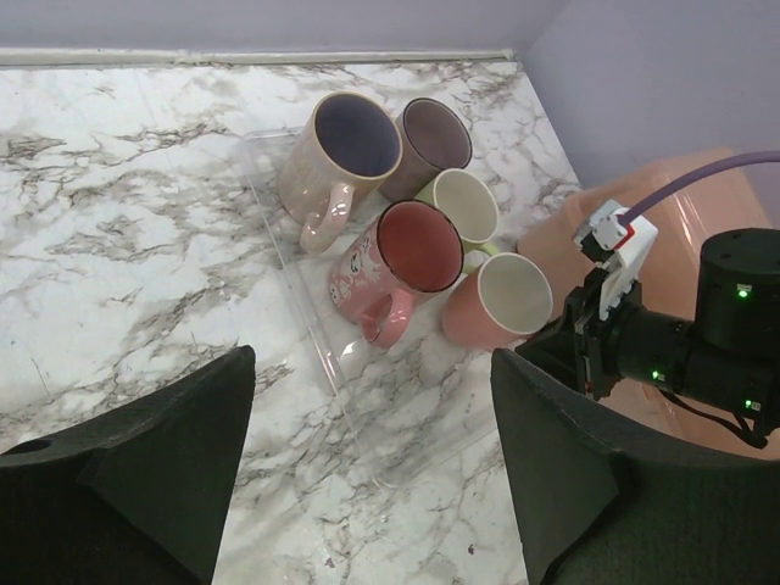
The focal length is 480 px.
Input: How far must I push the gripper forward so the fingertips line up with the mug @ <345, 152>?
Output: 12.0 inches.
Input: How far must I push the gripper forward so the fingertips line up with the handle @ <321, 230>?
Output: 9.0 inches.
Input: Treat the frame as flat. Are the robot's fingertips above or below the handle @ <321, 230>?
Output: Below.
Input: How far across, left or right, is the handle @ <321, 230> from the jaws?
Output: Left by 2.2 inches.
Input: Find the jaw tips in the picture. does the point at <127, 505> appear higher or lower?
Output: Lower.
